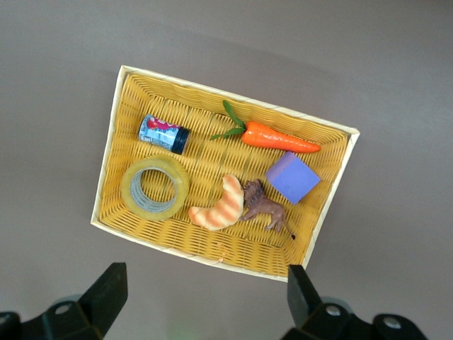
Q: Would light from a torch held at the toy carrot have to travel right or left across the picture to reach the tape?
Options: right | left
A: left
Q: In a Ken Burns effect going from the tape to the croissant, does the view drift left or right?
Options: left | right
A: right
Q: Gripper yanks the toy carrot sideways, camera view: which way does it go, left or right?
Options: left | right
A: left
